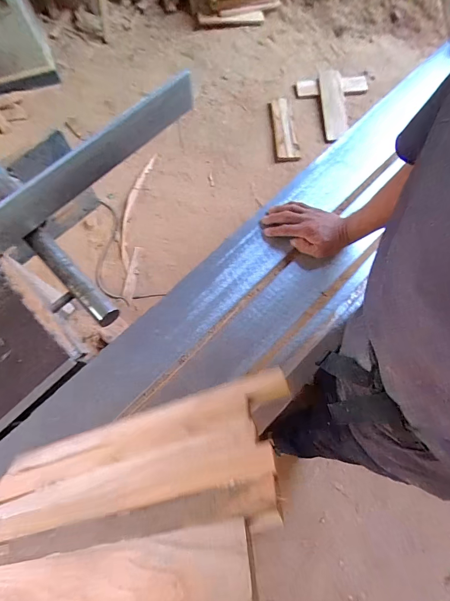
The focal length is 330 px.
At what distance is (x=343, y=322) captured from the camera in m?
0.627

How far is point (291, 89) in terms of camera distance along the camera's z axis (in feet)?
5.694

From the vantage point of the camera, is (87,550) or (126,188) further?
(126,188)

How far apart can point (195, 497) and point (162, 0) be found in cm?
237.2

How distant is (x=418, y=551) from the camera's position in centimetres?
124.2

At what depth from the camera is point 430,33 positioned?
6.181ft

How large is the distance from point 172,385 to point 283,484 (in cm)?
93.9

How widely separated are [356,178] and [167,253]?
3.430ft

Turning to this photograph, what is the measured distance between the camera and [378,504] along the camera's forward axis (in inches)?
50.35

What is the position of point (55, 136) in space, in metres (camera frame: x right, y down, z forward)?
(-0.494, -0.478, 0.971)

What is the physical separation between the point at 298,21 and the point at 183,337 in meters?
2.130

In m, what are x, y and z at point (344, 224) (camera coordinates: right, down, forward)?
(0.225, -0.142, 0.626)

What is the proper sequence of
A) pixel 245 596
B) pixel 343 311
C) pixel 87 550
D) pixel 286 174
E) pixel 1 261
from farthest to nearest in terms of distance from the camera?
pixel 286 174
pixel 1 261
pixel 343 311
pixel 87 550
pixel 245 596

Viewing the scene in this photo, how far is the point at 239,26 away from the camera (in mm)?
1694

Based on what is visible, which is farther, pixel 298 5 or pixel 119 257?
pixel 298 5

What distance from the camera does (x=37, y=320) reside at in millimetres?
640

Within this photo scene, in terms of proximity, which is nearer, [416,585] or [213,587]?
[213,587]

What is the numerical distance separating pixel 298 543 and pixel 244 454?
3.838ft

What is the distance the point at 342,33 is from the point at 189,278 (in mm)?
1924

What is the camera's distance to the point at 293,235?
2.140ft

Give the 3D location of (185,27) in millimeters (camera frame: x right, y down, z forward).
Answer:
(-195, -1343, 1639)

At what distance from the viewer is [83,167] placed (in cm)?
70.1

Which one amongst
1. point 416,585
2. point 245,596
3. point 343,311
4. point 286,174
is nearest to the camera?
point 245,596
